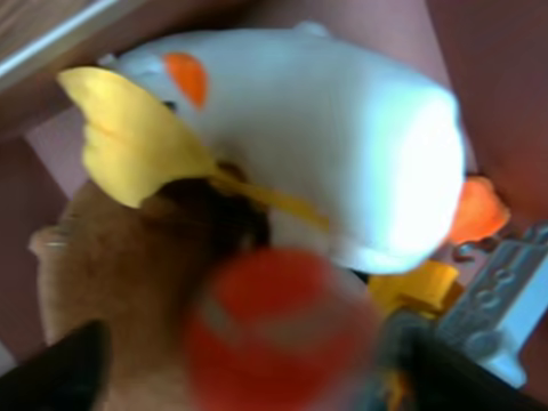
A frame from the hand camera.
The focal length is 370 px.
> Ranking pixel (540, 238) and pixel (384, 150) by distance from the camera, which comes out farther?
Pixel (540, 238).
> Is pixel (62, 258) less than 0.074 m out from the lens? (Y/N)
N.
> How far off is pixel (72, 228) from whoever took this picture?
0.119 m.
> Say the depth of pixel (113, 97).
0.103 m.
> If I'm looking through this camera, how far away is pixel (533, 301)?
0.124 m.
